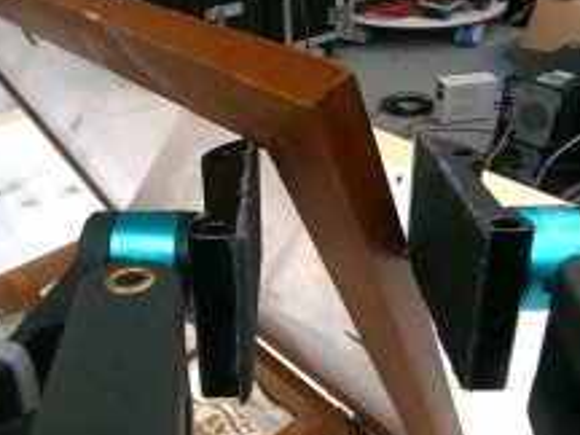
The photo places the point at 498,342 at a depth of 84 millimeters.
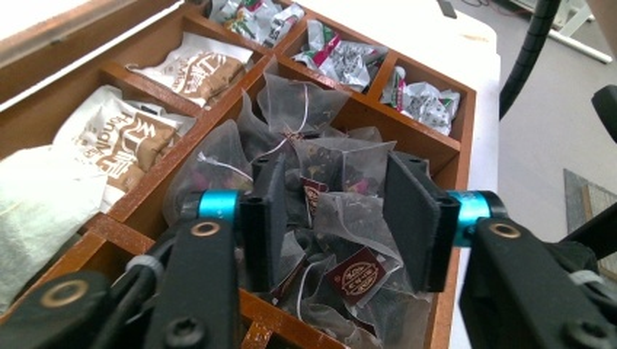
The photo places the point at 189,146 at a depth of 137 millimeters.
